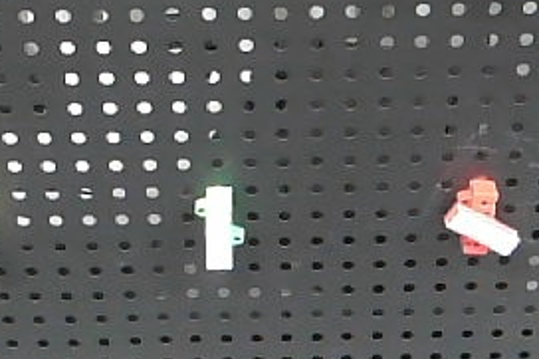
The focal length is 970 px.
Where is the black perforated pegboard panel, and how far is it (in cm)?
(119, 2), 42.2 cm
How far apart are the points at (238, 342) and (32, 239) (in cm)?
12.1
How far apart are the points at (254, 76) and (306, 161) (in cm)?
5.1
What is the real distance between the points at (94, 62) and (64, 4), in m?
0.031
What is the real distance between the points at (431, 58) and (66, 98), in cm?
16.6
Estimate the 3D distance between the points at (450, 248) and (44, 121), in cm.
20.8
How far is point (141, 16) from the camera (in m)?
0.428
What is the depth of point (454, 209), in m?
0.469
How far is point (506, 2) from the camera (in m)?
0.429
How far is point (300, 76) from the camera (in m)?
0.445
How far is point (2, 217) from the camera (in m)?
0.477
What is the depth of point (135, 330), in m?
0.509
